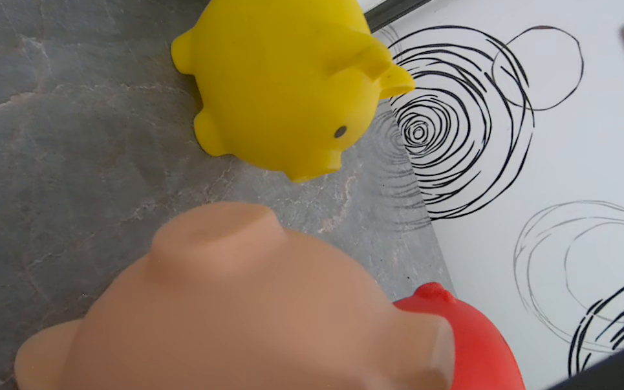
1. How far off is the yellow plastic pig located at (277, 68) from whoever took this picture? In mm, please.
217
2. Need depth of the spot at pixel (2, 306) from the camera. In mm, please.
125
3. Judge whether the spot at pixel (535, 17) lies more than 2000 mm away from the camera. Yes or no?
no
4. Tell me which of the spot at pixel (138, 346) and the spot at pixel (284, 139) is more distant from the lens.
spot at pixel (284, 139)
